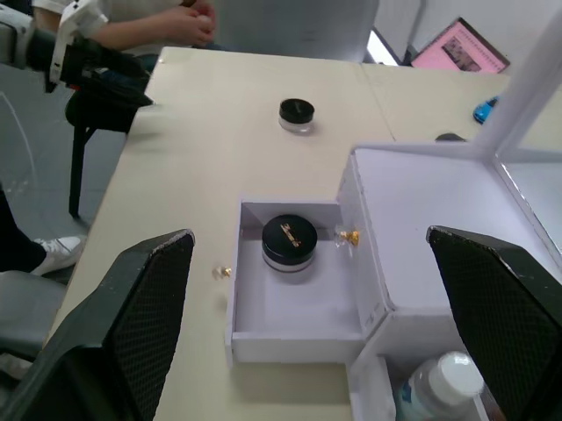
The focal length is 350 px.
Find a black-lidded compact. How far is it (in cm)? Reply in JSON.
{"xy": [290, 237], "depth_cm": 32.0}
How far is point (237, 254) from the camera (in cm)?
29.4
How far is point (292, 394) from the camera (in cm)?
27.3
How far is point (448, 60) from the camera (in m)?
1.120
